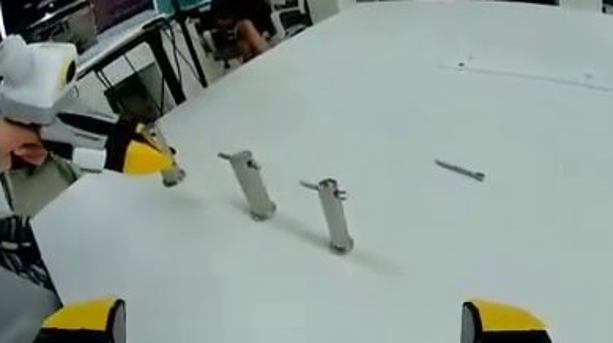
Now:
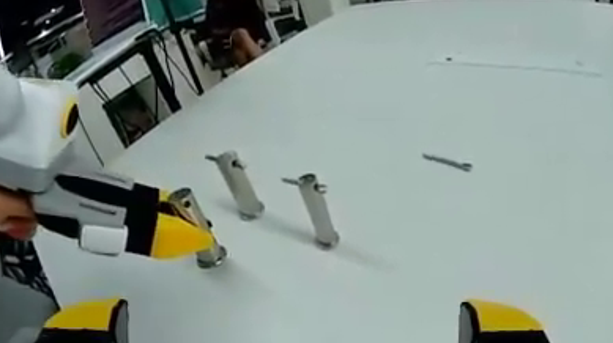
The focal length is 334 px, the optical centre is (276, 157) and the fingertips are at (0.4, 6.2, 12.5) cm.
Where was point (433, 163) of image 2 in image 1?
[445, 170]
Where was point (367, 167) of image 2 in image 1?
[380, 171]
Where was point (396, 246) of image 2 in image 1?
[408, 252]
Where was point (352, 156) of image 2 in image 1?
[364, 159]
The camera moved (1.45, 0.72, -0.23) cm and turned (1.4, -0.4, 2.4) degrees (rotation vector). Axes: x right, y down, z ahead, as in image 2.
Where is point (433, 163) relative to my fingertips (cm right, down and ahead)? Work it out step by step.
Match in image 1: (445, 170)
Lens distortion: too large to triangulate
Depth by eye ≈ 28.7 cm
Right of the camera ≈ 14.6 cm
Down from the camera ≈ 0.5 cm
From the fingertips = (right, down, depth) − fingertips = (14.6, 0.5, 28.7) − (0.4, 6.2, 12.5) = (14.2, -5.7, 16.2) cm
Between the fingers? no
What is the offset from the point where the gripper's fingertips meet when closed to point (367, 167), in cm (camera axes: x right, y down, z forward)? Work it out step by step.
Match in image 1: (380, 171)
Lens distortion: small
Without the rotation = (380, 171) rotated by (-1.4, 0.4, -2.4) degrees = (383, 175)
Shift in x = 383 − 367 = 16 px
Pixels from centre = 383 − 276 = 107 px
Depth = (focal length × move right − pixels from centre × move ahead) / shift = (334 × 1.45 − 107 × (-0.23)) / 16 = (484.3 − (-24.61)) / 16 = 508.91 / 16 = 31.8 cm
Right of the camera ≈ 9.0 cm
Down from the camera ≈ 1.0 cm
From the fingertips = (right, down, depth) − fingertips = (9.0, 1.0, 31.8) − (0.4, 6.2, 12.5) = (8.6, -5.2, 19.3) cm
Between the fingers? no
